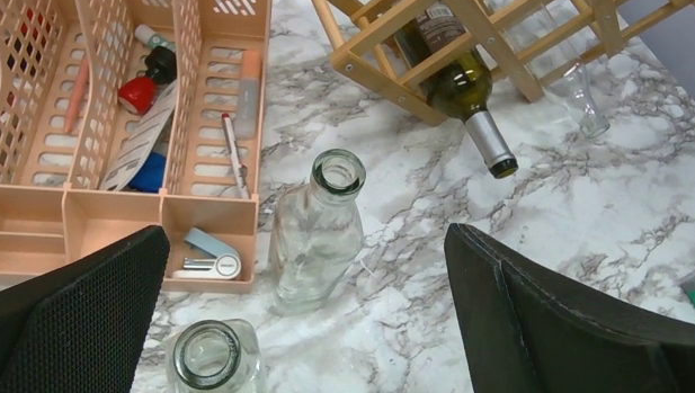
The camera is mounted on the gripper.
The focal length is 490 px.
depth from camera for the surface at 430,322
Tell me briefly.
Relative to the camera, the surface at 430,322 sits at a depth of 20.0 in.
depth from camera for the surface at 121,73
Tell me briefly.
Relative to the camera, the surface at 121,73 sits at a depth of 21.0 in.
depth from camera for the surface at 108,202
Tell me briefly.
Relative to the camera, the surface at 108,202 sits at a depth of 16.7 in.
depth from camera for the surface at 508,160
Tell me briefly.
Relative to the camera, the surface at 508,160 sits at a depth of 19.6 in.
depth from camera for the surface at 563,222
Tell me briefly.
Relative to the camera, the surface at 563,222 sits at a depth of 23.2 in.
